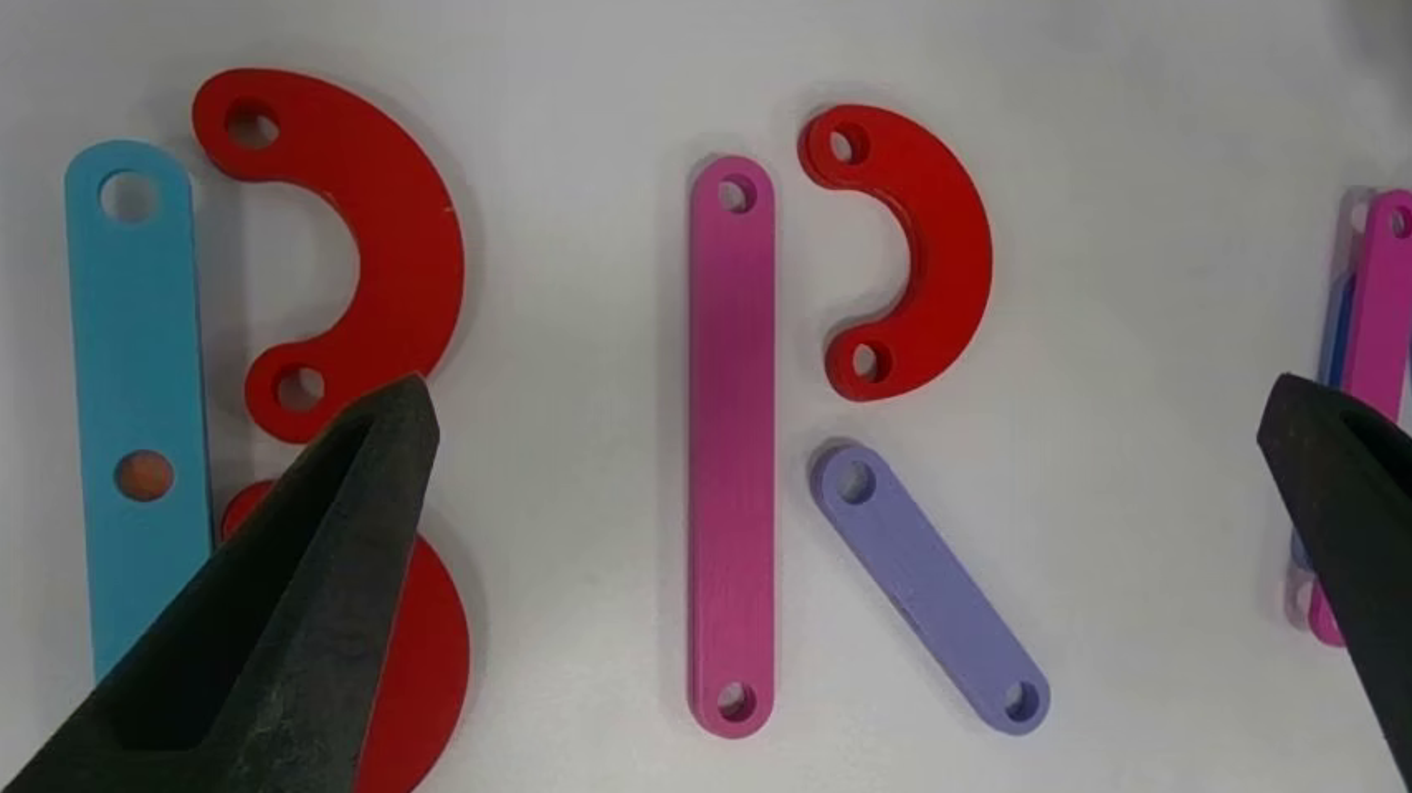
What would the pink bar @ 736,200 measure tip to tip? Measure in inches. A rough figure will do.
5 inches
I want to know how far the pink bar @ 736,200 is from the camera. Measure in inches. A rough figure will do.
10 inches
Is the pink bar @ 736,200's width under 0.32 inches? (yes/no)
no
